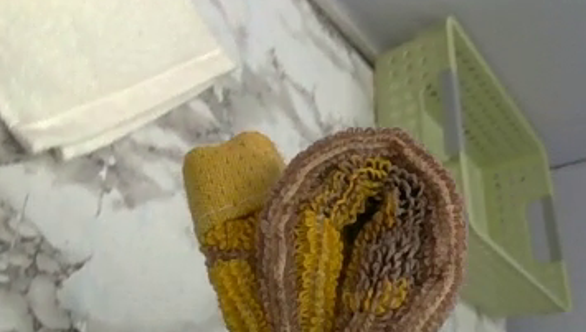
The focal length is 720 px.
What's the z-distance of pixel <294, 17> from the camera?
~22.2 inches.

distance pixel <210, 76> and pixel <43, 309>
~6.7 inches.

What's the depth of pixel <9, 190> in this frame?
~12.1 inches.

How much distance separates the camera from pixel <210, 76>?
~16.5 inches.

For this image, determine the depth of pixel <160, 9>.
~16.3 inches.

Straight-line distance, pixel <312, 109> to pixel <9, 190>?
~11.0 inches.

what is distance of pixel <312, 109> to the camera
~21.5 inches.

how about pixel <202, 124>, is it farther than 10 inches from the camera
Yes.

